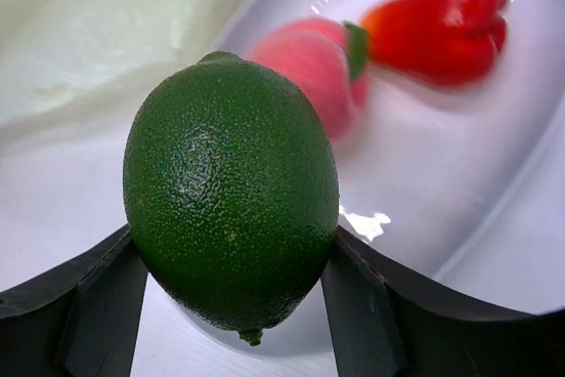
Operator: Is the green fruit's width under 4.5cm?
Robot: No.
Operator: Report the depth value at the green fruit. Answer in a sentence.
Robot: The camera's distance to the green fruit comes out to 10cm.
